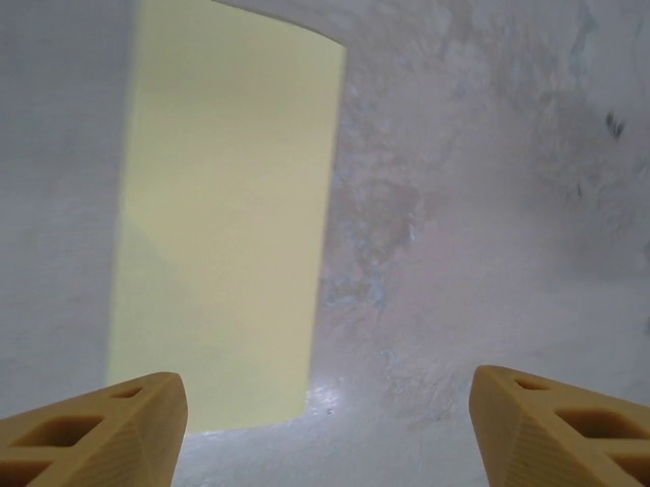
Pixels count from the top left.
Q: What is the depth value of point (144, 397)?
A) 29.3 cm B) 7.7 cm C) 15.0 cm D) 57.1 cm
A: B
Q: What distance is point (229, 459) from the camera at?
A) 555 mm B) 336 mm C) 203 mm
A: C
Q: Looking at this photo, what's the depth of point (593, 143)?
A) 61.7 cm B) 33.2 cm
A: B
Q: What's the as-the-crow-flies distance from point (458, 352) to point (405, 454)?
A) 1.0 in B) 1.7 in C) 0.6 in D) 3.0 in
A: D
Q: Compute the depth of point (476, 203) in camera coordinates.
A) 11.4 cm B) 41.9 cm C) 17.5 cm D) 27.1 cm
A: D
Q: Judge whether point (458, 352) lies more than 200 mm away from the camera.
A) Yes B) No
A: A
